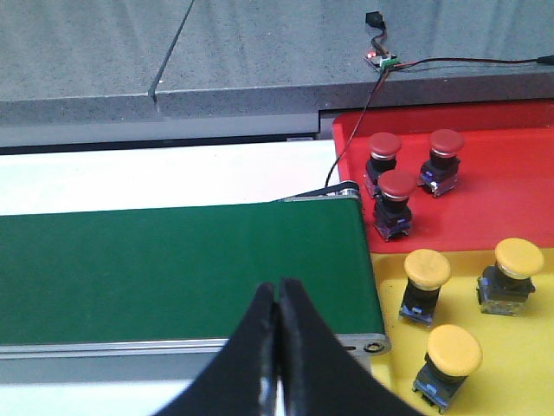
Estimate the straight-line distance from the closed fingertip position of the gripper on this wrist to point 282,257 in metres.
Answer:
0.274

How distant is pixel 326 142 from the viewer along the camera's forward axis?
2.042 ft

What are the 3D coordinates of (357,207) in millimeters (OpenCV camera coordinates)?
(84, 10, 429)

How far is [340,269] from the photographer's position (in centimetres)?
37.6

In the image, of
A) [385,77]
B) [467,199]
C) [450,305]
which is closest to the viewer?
[450,305]

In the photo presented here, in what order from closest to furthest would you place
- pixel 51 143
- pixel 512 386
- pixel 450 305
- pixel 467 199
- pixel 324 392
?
pixel 324 392 < pixel 512 386 < pixel 450 305 < pixel 467 199 < pixel 51 143

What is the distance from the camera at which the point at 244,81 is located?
0.574m

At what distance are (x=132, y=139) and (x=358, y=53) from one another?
0.352 metres

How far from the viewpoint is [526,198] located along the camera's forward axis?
50.8 centimetres

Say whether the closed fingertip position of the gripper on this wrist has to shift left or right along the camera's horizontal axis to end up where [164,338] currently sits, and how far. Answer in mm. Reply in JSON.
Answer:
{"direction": "left", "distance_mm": 91}

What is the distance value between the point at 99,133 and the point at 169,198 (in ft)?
0.541

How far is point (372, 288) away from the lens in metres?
0.363

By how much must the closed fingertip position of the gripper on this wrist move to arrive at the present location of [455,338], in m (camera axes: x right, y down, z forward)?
(0.130, 0.071, 0.199)

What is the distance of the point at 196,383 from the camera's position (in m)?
0.069

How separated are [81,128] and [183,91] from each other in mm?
173

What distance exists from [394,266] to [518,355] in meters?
0.129

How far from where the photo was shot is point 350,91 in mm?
560

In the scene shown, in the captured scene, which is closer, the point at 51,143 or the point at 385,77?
the point at 385,77

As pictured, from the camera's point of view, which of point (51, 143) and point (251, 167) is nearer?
point (251, 167)

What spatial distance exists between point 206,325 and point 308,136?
0.362 meters

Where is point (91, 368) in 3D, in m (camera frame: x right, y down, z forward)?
(-0.171, 0.159, 0.402)

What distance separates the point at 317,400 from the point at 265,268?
32.3cm

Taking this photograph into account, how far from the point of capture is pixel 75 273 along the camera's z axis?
395 millimetres

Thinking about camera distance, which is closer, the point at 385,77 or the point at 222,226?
the point at 222,226

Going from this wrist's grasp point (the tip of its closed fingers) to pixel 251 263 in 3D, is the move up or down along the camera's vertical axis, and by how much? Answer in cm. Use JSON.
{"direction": "down", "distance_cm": 2.8}

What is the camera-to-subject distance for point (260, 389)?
0.066 metres

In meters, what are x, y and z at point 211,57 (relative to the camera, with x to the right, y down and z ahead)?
(-0.092, -0.207, 0.632)
